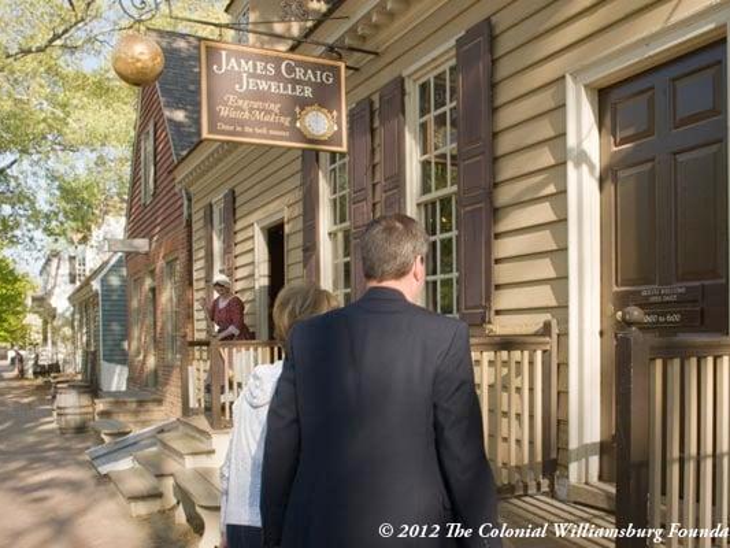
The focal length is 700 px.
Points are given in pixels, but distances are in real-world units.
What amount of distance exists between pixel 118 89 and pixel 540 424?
20678mm

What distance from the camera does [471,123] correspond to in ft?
16.1

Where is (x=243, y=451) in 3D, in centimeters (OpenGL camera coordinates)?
(-45, -66, -260)

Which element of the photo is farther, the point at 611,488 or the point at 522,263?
the point at 522,263

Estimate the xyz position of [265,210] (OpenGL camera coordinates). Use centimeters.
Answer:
(-125, 80, -879)

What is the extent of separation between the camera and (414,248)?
6.43ft

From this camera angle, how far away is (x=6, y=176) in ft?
69.1

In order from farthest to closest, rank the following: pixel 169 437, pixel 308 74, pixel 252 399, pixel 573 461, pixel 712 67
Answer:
pixel 169 437, pixel 308 74, pixel 573 461, pixel 712 67, pixel 252 399

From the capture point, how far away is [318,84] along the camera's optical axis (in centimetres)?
610

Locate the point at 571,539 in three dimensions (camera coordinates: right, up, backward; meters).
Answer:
(0.98, -1.26, -3.33)

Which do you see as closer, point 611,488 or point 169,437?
point 611,488

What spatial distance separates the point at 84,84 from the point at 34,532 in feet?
56.0

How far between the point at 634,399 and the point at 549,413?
185 centimetres

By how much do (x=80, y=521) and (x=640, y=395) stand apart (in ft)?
17.6

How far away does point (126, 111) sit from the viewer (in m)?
22.2

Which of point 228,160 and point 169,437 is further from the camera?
point 228,160

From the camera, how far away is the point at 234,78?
19.1 ft

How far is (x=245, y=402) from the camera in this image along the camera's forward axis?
2.61 meters

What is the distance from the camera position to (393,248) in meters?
1.94

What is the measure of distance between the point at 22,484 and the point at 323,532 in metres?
7.02

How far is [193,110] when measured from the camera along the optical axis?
14.1m

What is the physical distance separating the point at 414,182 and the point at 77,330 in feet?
84.5

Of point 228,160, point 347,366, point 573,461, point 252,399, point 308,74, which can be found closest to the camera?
point 347,366
